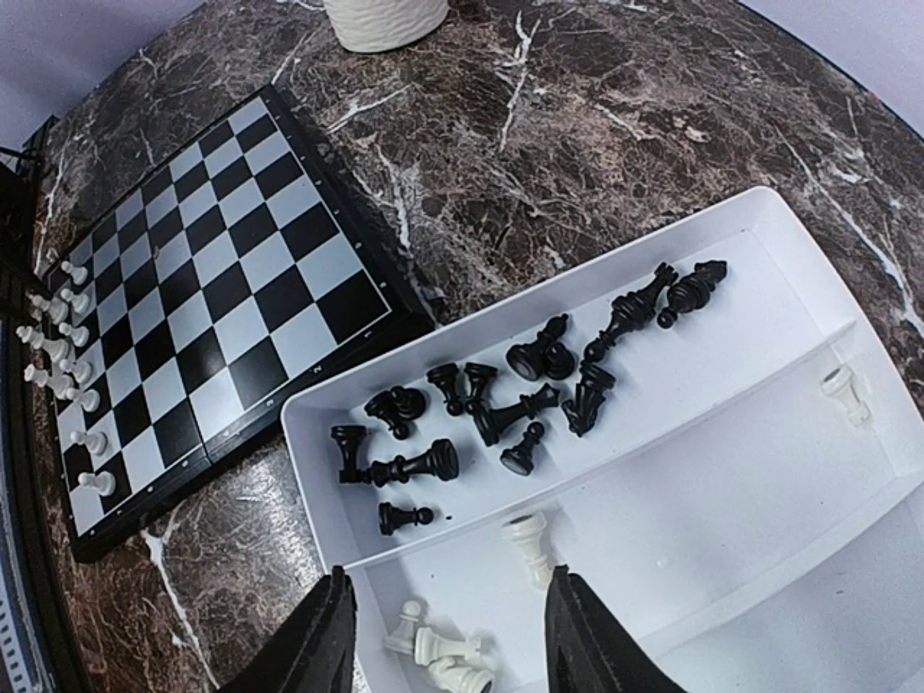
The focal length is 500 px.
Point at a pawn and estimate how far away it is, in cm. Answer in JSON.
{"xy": [393, 519], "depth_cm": 21.3}
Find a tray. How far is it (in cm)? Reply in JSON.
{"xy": [742, 526], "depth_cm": 18.4}
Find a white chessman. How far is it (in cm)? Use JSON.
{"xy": [101, 482], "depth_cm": 24.6}
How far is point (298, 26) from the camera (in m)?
0.421
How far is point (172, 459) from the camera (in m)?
0.247
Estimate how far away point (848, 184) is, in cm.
22.9
